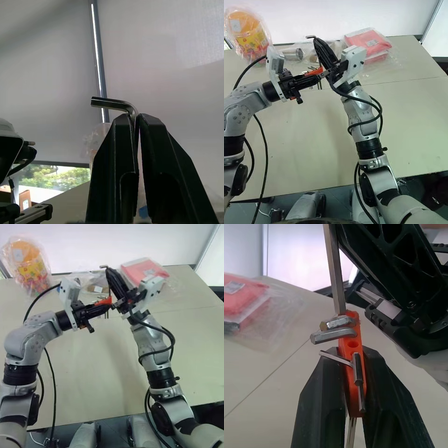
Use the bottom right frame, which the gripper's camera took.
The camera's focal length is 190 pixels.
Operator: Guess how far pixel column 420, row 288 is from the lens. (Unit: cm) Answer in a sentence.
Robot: The distance from the camera to pixel column 420, row 288 is 8.7 cm.
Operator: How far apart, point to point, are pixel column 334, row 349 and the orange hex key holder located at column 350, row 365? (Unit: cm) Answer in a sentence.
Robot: The distance separating pixel column 334, row 349 and the orange hex key holder located at column 350, row 365 is roughly 2.3 cm.
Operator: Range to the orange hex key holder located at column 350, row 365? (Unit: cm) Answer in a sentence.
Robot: The range from the camera to the orange hex key holder located at column 350, row 365 is 7.2 cm.
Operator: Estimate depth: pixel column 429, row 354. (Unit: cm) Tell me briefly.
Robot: The depth of pixel column 429, row 354 is 11.4 cm.
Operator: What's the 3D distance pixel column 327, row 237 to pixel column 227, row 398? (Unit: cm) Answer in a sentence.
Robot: The 3D distance between pixel column 327, row 237 and pixel column 227, row 398 comes to 28.2 cm.
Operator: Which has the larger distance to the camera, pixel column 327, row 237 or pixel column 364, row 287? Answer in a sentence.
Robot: Of pixel column 327, row 237 and pixel column 364, row 287, the one with the larger depth is pixel column 364, row 287.
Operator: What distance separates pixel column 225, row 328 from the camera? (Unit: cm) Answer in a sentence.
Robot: The image puts pixel column 225, row 328 at a depth of 38.8 cm.
